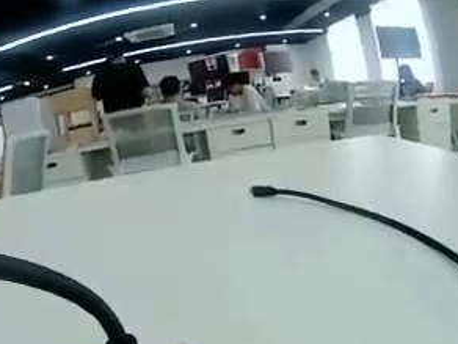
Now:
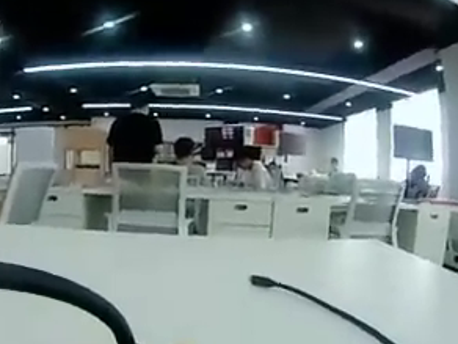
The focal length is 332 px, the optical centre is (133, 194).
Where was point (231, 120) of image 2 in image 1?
[212, 51]
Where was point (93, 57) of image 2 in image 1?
[61, 20]
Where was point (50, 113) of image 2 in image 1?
[33, 86]
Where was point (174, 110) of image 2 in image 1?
[154, 53]
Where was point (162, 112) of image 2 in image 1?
[142, 58]
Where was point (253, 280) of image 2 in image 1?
[254, 191]
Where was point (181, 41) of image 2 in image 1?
out of view
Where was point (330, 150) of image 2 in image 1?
[317, 62]
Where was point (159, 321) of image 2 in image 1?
[165, 249]
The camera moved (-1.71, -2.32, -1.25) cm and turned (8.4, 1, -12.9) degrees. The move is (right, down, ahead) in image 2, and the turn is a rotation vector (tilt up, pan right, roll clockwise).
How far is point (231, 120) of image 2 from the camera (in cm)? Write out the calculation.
Same point in image 1: (212, 51)
Lens distortion: too large to triangulate
Depth ≈ 562.2 cm
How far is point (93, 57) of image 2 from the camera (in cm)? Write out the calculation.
Same point in image 1: (61, 20)
Lens distortion: too large to triangulate
Depth ≈ 492.4 cm
